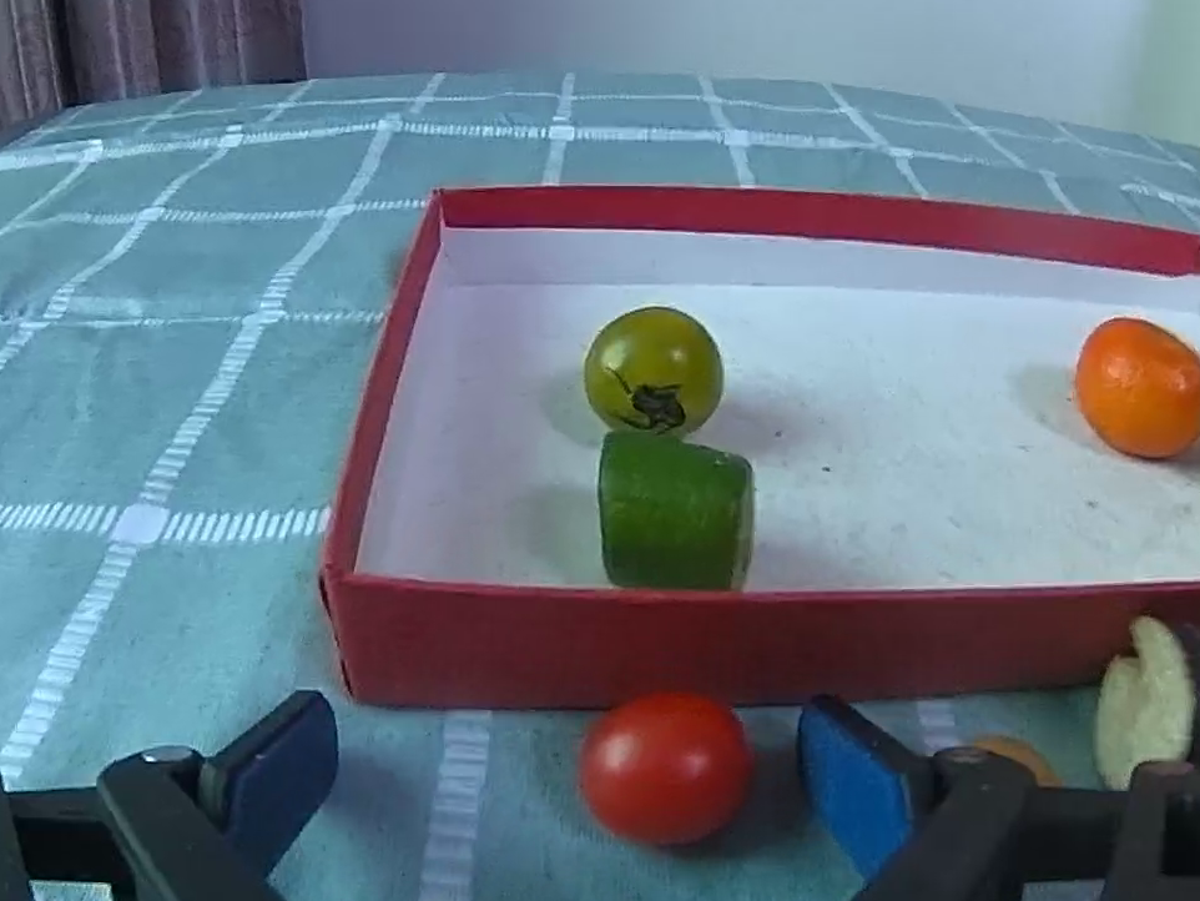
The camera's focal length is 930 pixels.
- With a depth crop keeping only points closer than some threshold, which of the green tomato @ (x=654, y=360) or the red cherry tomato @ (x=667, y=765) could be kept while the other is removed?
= the red cherry tomato
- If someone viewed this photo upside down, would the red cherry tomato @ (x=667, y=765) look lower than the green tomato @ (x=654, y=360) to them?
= no
